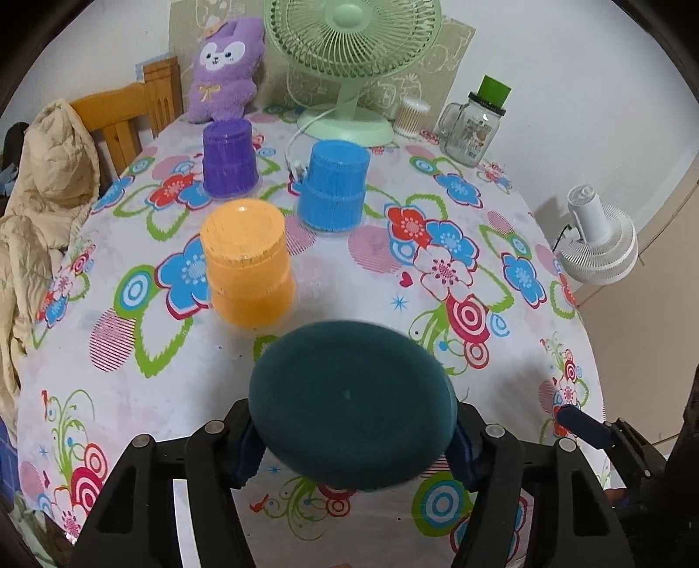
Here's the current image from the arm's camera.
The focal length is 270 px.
Is it the point at x=295, y=293 or the point at x=377, y=464 that's closer to the camera?
=> The point at x=377, y=464 is closest.
What's the distance to the point at x=401, y=462 from the camera position? I need it in millimeters.
=> Roughly 70 mm.
camera to the point at x=320, y=331 distance pls
I need it in millimeters.
=> It's about 100 mm away.
